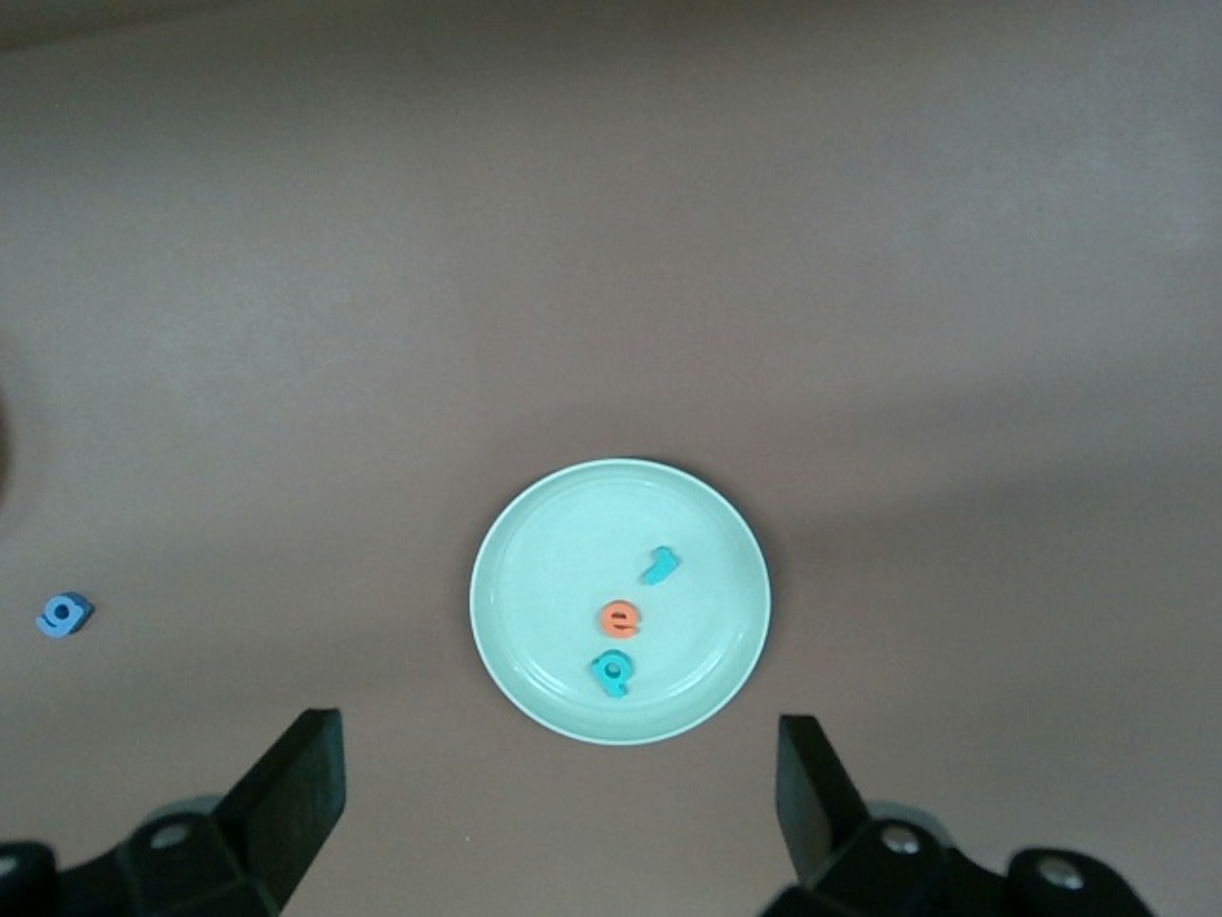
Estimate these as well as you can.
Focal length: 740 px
> Width of the pale mint-green plate please. I need it in centimeters.
19.8
> Work out how far the pale mint-green plate is from the camera's viewpoint. I need it in centimeters.
50.2
